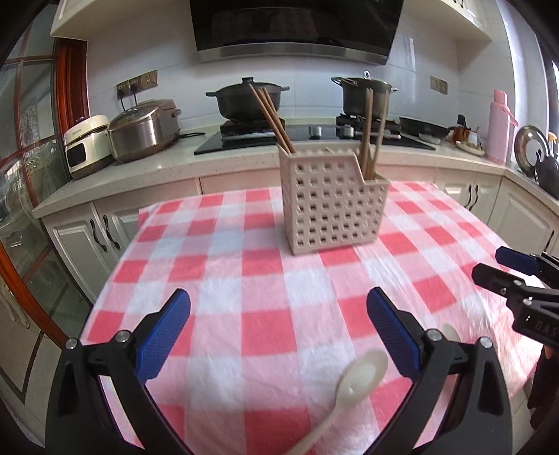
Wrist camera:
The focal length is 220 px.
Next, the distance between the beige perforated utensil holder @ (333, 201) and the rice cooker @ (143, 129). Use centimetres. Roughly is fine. It's about 69 cm.
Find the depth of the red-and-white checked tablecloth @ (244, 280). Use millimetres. Depth: 278 mm.
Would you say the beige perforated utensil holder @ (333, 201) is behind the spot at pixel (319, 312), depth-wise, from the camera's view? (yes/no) Yes.
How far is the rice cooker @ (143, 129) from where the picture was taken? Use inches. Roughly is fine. It's 23 in away.
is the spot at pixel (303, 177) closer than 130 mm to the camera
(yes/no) No.
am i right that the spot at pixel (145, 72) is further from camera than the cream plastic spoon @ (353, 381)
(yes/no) Yes.
